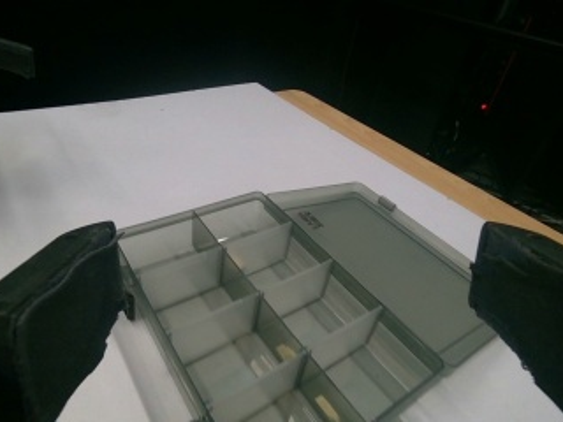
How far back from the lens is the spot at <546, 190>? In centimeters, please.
160.3 centimeters.
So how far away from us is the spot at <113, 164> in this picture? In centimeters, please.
41.5 centimeters.
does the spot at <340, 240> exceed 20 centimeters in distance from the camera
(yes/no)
Yes.
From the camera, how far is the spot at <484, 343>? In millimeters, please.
278 millimeters.
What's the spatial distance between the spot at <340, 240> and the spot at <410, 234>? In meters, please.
0.077 meters.
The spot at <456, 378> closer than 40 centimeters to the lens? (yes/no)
Yes.
